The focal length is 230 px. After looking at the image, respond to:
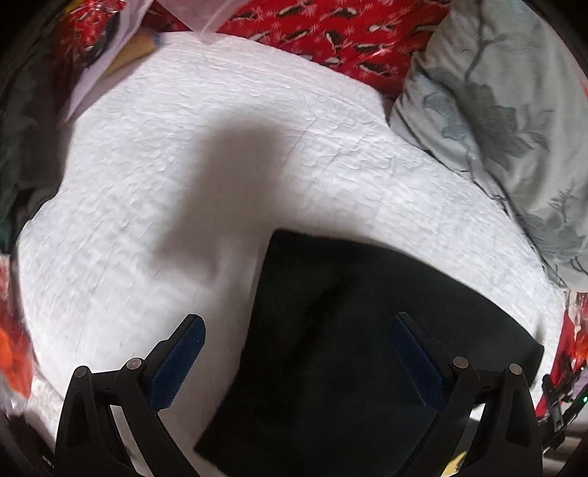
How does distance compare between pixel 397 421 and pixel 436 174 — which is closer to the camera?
pixel 397 421

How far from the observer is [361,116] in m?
0.335

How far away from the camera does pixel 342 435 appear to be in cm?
17.1

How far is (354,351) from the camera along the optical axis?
0.662 feet

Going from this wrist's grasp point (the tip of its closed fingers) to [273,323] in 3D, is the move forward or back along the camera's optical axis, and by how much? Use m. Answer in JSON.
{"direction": "forward", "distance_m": 0.083}

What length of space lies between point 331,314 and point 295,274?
5.4 centimetres

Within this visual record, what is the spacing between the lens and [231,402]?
186 millimetres

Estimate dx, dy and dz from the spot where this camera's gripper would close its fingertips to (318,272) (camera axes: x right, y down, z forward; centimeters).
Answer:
(2.7, -0.6, 10.0)

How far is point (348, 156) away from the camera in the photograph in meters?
0.297

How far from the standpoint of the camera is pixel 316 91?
1.098 feet

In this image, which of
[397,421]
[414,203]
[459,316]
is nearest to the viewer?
[397,421]

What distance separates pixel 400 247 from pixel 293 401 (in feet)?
0.716

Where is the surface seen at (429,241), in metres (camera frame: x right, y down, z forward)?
(0.191, -0.003, 0.278)

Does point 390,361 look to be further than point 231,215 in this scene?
No

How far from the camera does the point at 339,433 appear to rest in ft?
0.562

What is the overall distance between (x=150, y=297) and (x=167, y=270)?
0.123 feet

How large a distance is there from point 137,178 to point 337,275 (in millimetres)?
277

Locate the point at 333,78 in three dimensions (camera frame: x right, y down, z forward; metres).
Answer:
(0.082, -0.327, 0.359)

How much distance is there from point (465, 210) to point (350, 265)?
10.31 inches

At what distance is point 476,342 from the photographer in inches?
8.78

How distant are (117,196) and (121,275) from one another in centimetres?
10.6

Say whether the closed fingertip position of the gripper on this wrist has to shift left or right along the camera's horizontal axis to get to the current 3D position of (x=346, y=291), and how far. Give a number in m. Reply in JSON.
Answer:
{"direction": "right", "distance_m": 0.054}

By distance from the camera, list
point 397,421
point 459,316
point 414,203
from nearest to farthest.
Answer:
1. point 397,421
2. point 459,316
3. point 414,203

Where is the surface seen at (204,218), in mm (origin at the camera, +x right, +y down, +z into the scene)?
(-98, -29, 243)

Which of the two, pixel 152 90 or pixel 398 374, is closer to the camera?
pixel 398 374

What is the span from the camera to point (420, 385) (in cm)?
6.7

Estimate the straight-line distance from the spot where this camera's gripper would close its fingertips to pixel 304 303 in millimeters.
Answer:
93
